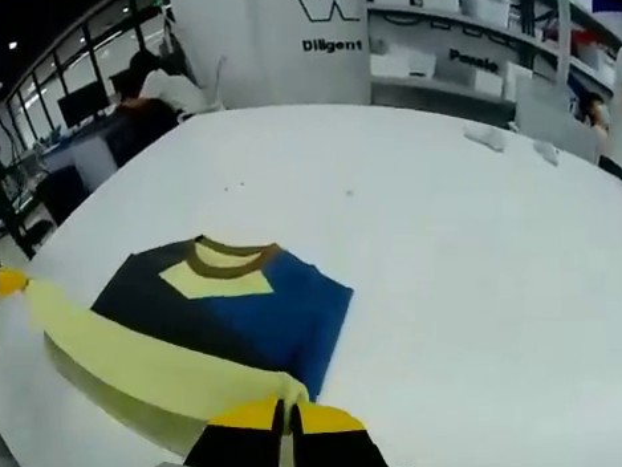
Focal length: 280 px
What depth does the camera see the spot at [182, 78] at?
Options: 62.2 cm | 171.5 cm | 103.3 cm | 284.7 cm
171.5 cm
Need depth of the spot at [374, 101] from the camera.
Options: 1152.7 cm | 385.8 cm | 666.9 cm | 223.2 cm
223.2 cm
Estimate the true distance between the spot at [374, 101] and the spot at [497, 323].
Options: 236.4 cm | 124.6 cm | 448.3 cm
236.4 cm
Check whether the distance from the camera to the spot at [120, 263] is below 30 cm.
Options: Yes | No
No
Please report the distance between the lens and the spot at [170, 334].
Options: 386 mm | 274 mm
274 mm
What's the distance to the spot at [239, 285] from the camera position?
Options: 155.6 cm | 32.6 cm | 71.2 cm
32.6 cm
